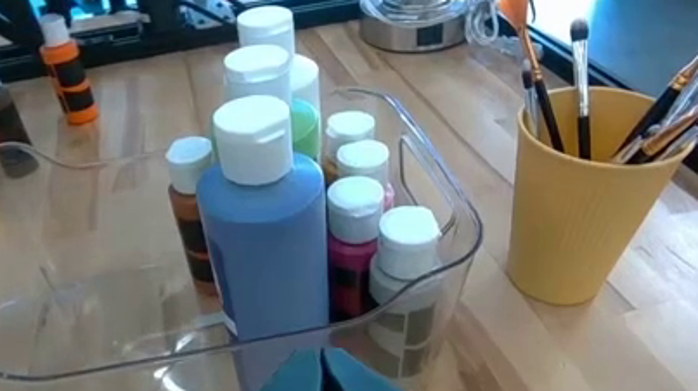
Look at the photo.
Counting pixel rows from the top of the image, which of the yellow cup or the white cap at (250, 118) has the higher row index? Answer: the yellow cup
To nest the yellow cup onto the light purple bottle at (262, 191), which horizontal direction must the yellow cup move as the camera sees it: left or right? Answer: left
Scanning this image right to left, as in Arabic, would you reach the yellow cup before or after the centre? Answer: before
